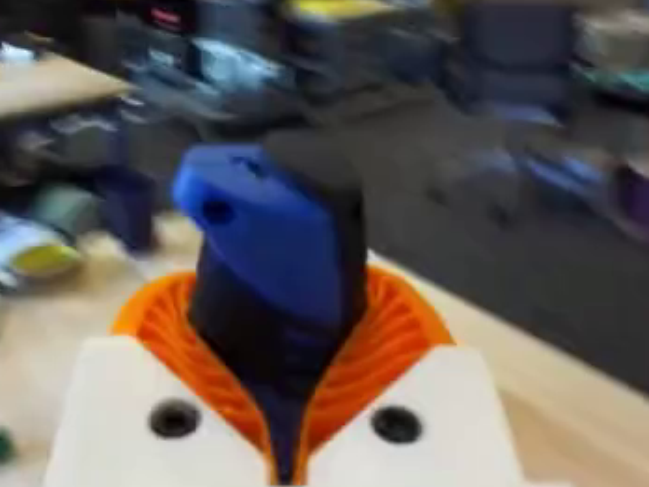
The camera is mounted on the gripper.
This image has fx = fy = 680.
Which of pixel 530,211 and pixel 360,148 is the camera farther from? Format: JSON
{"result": "pixel 360,148"}
Determine whether pixel 577,221 is located at a distance greater than 7.1 meters from the camera. Format: JSON
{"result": false}
Tell me the distance between pixel 530,211 and pixel 439,221. Use meters. Format: JSON
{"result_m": 0.41}
Compare the depth of pixel 623,299 and pixel 36,116; which is closer to the camera? Format: JSON
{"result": "pixel 36,116"}
What's the depth to pixel 439,221? Use meters. Format: JSON
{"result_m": 2.91}
What's the z-distance of pixel 413,200 from the camera? Use meters. Format: JSON
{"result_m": 3.11}
How far is pixel 36,116 located from pixel 413,200? Use meters. Format: JSON
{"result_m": 1.71}
